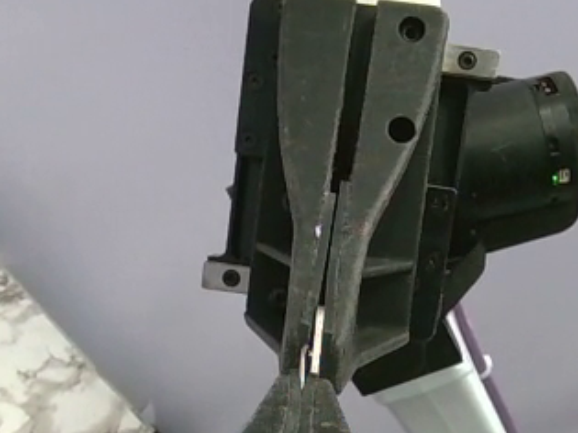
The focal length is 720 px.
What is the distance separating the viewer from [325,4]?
222 mm

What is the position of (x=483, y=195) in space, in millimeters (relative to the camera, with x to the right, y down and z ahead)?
(83, -9, 306)

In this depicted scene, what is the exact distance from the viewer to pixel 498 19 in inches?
26.74

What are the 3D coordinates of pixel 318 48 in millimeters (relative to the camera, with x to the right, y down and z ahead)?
(9, -48, 217)

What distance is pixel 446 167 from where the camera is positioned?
0.789 ft

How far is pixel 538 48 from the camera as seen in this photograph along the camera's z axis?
0.67 m

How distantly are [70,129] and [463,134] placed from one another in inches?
27.12

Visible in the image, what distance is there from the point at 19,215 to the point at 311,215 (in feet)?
2.63

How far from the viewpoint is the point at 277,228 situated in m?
0.23

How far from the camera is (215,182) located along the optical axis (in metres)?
0.82

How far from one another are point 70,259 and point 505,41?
1.857 ft

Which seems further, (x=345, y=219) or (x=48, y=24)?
(x=48, y=24)

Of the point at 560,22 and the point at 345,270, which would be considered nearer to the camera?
the point at 345,270

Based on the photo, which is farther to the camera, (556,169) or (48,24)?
(48,24)

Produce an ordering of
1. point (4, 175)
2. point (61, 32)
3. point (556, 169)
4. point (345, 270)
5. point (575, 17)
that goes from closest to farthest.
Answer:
point (345, 270) → point (556, 169) → point (575, 17) → point (61, 32) → point (4, 175)

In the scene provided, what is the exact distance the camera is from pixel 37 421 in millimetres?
789

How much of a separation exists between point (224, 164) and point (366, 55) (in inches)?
23.48

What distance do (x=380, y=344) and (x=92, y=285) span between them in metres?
0.75

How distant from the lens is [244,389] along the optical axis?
2.912 ft

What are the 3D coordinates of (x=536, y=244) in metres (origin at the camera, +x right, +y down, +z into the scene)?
(0.252, 0.029, 0.718)

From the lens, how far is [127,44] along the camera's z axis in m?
0.81

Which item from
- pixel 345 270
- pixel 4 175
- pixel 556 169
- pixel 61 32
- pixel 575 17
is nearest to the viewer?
pixel 345 270

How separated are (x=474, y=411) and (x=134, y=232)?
55.3cm
